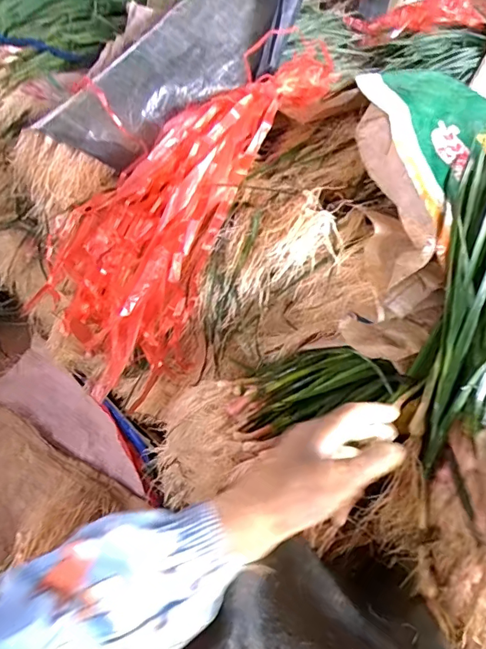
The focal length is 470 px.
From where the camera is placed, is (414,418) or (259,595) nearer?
(259,595)

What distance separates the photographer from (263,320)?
593 mm

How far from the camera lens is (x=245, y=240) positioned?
54.2 cm

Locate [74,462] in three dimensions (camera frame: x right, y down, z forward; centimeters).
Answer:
(-30.2, 24.6, 83.6)

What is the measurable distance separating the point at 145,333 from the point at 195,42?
0.431 meters

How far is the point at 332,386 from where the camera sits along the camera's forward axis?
501 millimetres

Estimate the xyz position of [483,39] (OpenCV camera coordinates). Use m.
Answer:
(0.555, -0.658, 1.069)

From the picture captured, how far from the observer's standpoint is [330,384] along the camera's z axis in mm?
503

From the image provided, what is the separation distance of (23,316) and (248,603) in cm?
62.4

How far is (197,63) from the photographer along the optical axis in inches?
26.84

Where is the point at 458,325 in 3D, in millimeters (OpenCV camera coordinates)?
(202, 1, 433)

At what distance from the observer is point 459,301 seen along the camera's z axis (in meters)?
0.441

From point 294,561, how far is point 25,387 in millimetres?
825

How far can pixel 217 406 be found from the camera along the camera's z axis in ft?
1.713

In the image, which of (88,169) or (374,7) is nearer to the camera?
(88,169)

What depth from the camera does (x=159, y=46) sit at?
2.229ft

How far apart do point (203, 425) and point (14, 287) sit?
76.8 centimetres

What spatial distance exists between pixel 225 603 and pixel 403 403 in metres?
0.238

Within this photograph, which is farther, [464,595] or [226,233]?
[226,233]

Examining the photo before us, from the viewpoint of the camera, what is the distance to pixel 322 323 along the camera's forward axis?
0.568 meters

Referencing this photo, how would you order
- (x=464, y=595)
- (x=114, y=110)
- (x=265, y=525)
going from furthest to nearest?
(x=114, y=110) → (x=464, y=595) → (x=265, y=525)

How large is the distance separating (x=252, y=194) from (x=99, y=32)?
0.592 meters

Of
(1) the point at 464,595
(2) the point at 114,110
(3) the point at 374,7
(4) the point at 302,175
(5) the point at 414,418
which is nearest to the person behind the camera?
(1) the point at 464,595
